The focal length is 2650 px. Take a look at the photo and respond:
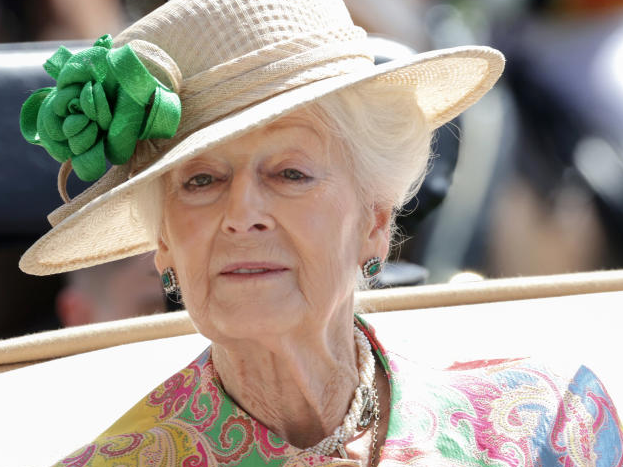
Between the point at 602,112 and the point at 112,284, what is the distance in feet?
17.5

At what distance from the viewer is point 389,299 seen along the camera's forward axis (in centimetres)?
521

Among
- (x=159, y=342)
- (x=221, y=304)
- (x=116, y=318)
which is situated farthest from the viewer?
(x=116, y=318)

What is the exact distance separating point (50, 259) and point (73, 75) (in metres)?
0.56

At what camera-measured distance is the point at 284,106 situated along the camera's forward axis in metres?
3.74

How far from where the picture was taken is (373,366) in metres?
4.35

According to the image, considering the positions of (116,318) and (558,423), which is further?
(116,318)

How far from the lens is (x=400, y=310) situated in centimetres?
522

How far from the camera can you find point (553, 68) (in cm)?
1152

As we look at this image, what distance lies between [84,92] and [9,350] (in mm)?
1196

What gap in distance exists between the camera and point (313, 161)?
398cm

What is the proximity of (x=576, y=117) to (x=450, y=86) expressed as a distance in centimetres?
678

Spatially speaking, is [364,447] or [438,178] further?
[438,178]

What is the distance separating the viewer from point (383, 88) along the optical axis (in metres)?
4.16

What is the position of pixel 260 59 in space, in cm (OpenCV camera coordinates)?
(-7, -26, 389)

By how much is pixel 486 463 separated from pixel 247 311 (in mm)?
478

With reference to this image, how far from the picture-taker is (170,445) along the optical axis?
4.04 metres

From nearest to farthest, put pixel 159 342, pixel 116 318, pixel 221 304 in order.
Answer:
pixel 221 304, pixel 159 342, pixel 116 318

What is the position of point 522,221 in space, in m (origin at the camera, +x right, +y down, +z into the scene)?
(0.84, -0.05, 10.57)

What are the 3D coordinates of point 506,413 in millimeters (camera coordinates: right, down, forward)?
(309, 285, 4208)

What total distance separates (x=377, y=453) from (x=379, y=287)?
5.02 feet

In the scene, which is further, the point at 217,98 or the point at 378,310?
the point at 378,310

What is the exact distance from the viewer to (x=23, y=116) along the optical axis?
13.4 feet
